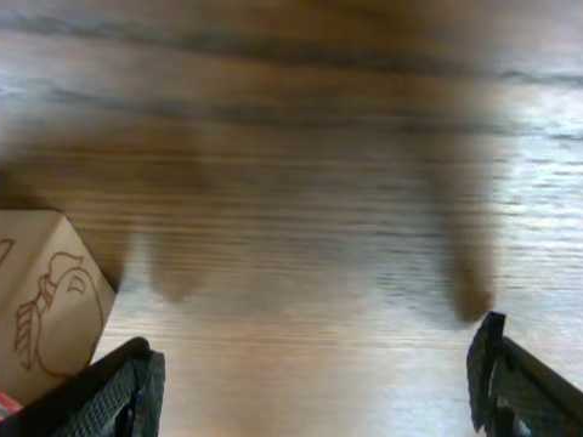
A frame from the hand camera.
[request] The wooden cube at pixel column 12, row 291 is how far from the point at column 451, row 381?
[reply] 122 mm
[request] how far between the point at column 326, row 350 and the point at column 196, row 331
[reply] 37 mm
[request] What's the camera's distance to the wooden cube at pixel column 12, row 291?
[reply] 65 mm
